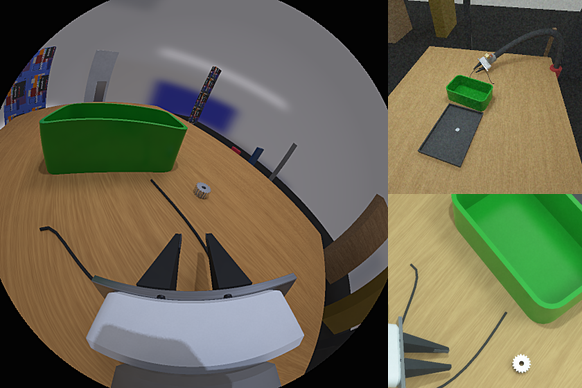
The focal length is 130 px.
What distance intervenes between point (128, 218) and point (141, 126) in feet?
0.415

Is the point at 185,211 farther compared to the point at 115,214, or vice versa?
the point at 185,211

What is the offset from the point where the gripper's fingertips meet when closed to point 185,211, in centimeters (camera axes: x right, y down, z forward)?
(-1.2, -1.8, 6.0)

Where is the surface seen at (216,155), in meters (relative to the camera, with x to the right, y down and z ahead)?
(0.077, -0.135, 0.435)

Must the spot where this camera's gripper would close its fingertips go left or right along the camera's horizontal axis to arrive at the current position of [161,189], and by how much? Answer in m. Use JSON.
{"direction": "left", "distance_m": 0.051}

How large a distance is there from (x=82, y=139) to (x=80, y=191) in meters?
0.073

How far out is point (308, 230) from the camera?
0.325 metres

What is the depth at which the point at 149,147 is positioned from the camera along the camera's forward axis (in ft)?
0.623

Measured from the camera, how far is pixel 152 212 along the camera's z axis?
16.7 centimetres

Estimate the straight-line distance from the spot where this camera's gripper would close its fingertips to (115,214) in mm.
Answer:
98

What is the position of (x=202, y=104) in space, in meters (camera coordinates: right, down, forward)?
(0.143, -1.485, 1.827)

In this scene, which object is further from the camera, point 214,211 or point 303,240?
point 303,240

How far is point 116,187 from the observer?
0.170 meters

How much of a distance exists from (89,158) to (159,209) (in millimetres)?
137

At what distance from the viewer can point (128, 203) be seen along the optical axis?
0.160 metres

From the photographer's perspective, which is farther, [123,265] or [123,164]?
[123,164]

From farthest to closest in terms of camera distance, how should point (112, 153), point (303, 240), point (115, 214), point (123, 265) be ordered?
point (303, 240) > point (112, 153) > point (115, 214) > point (123, 265)

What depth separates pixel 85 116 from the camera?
0.632ft

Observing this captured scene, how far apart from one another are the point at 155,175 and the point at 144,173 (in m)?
0.019

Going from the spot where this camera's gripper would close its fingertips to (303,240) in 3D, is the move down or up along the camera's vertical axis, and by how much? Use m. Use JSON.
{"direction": "down", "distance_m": 0.090}

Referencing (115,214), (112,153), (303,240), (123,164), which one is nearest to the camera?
(115,214)

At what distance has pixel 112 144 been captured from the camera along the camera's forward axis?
6.10 inches

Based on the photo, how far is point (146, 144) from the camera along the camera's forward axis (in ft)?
0.601

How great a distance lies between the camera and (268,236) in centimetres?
22.2

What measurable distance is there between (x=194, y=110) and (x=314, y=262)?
7.506 feet

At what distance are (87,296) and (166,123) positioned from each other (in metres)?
0.342

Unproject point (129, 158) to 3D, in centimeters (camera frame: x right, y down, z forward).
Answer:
(-10.3, -5.7, 18.7)
